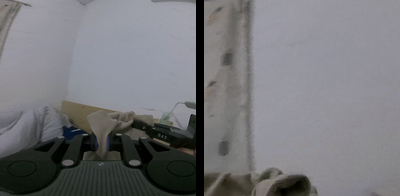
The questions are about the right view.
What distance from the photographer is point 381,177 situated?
4.624ft

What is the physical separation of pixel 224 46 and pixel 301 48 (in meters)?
0.50

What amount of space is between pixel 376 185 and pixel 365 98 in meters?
0.51

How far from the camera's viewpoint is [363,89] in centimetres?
154.5

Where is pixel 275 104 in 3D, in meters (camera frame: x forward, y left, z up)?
(1.534, 0.156, -0.038)

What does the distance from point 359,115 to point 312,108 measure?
0.900ft

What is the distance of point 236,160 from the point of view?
1456 mm

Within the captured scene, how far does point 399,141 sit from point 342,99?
1.384 feet

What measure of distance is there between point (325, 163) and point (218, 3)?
1305 mm

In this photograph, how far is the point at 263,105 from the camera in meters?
1.53

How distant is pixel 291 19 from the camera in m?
1.67

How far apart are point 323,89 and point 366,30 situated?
19.50 inches

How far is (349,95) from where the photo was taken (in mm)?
1535

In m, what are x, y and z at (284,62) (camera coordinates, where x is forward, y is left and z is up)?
(1.598, 0.107, 0.217)

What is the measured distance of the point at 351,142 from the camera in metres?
1.46

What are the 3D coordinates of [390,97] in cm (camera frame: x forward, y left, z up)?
(152.8, -52.8, 1.7)

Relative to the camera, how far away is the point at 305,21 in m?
1.67

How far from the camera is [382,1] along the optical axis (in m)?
1.70
